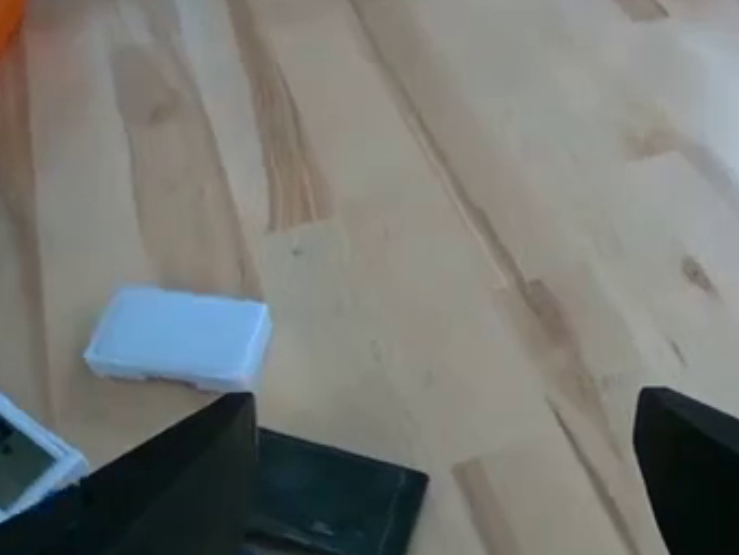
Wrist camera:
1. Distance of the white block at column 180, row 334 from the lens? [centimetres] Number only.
27
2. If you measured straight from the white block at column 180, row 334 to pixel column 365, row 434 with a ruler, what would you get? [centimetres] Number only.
8
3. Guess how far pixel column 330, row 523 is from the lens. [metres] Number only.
0.22
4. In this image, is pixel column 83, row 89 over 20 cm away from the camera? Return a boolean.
true
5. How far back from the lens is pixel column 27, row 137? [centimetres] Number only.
36
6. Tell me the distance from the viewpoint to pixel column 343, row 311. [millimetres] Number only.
287
